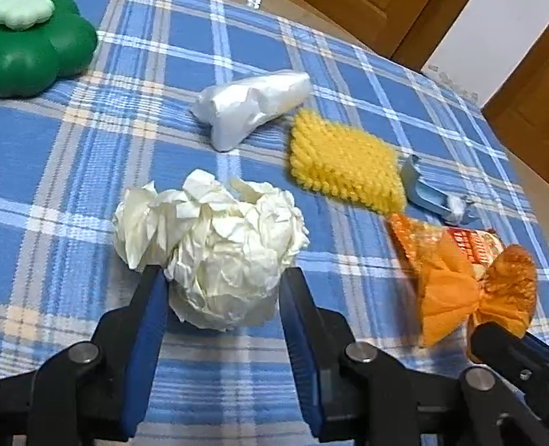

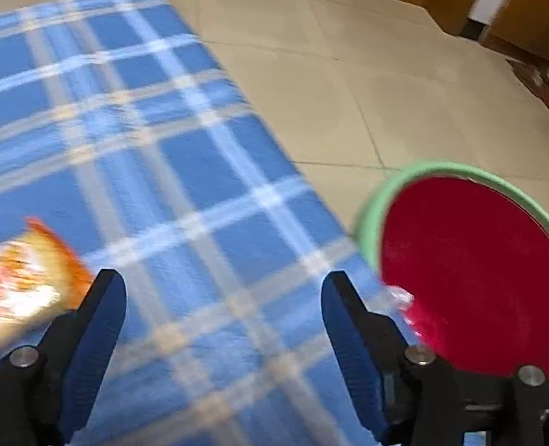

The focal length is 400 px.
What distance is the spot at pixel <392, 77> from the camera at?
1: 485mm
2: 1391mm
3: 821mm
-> 2
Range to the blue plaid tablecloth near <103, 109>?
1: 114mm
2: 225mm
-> 2
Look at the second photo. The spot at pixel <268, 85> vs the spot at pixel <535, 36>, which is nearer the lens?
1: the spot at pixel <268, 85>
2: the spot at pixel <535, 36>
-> 1
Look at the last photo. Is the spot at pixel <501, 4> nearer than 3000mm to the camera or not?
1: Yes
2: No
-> 1
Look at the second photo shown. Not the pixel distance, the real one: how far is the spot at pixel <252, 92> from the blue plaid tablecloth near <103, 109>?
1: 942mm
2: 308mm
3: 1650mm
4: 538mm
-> 1
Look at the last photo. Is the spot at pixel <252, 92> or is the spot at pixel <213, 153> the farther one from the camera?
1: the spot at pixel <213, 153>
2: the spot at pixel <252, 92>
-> 2
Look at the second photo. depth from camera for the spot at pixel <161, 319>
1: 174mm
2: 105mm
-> 1
